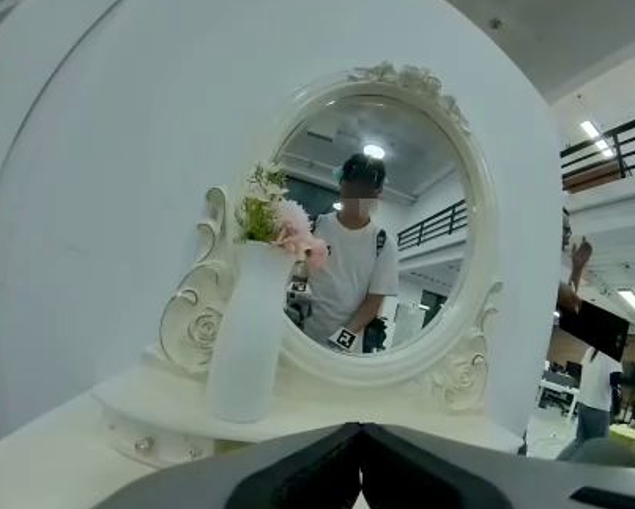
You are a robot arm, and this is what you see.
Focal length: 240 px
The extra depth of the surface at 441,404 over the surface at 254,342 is 83 mm.
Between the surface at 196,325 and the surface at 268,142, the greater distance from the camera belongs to the surface at 268,142.
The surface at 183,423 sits 229 mm from the camera.
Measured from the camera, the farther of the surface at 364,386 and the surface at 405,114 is the surface at 405,114.
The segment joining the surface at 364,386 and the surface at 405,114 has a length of 584 mm.
